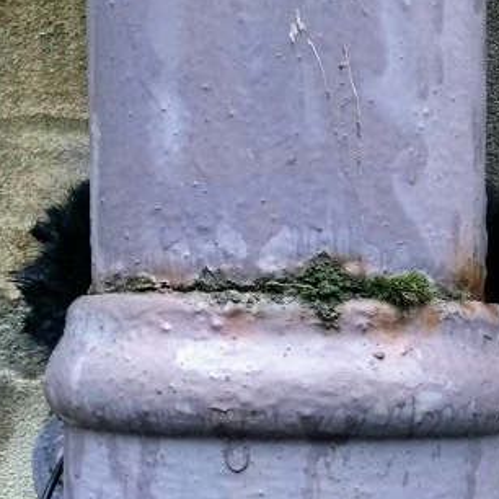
Query: What is the true length of the moss patch, not its size in pixels (millimeters)? A rough figure will do.
Result: 74 mm.
